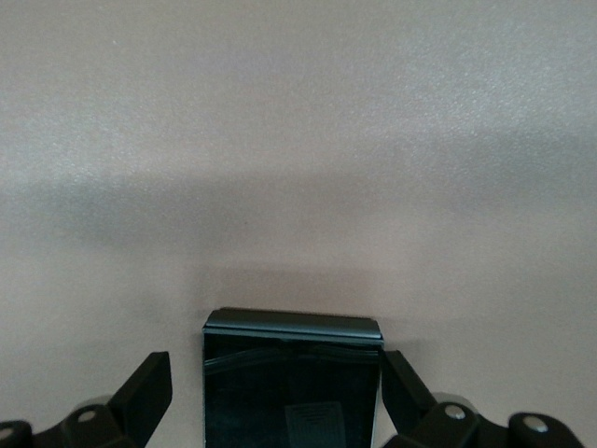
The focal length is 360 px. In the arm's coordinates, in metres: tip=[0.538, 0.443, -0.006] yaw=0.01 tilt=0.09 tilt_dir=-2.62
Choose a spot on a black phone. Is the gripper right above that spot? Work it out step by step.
Black phone: pixel (293, 383)
Where the gripper would land: (277, 356)
Offset right in the picture: about 0.009 m
Offset up in the picture: about 0.001 m
Picture right, in the arm's axes = (cos(yaw), sin(yaw)) = (cos(0.01), sin(0.01)) = (1.000, 0.010)
Picture up, in the arm's axes = (-sin(yaw), cos(yaw)) = (-0.010, 1.000)
Move = offset right * picture right + offset up * picture up = 0.009 * (1.000, 0.010) + 0.001 * (-0.010, 1.000) = (0.009, 0.001) m
Target = tip + move = (0.538, 0.443) + (0.009, 0.001) = (0.547, 0.444) m
Distance to move = sqrt(0.009^2 + 0.001^2) = 0.009 m
Lined up (within 0.02 m)? 0.009 < 0.02, so yes
